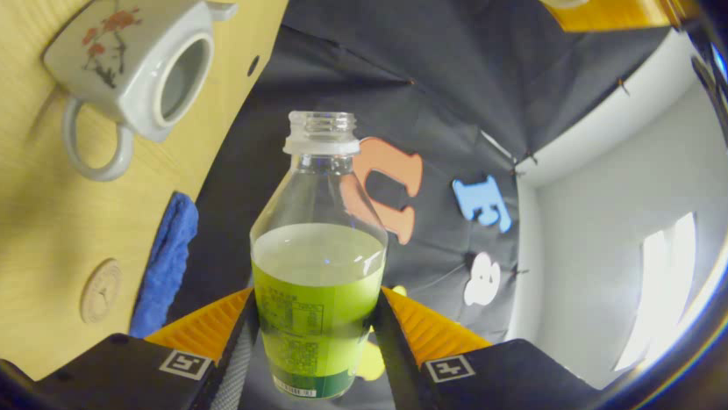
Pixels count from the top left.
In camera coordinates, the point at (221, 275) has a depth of 577 millimetres.
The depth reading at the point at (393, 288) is 838 millimetres.
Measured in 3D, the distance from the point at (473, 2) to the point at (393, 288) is 1096 millimetres.
